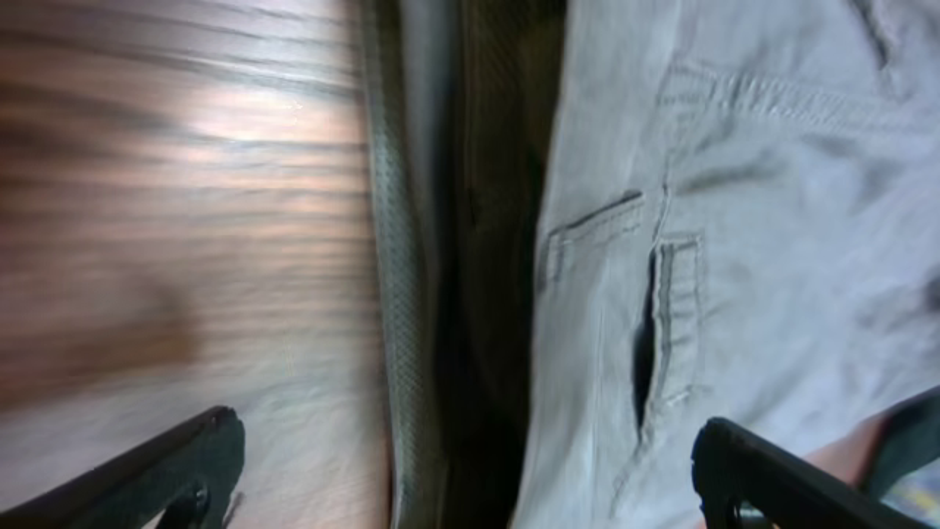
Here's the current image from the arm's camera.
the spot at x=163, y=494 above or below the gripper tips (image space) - below
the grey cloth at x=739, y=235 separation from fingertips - 181 mm
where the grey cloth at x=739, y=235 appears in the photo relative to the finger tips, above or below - above
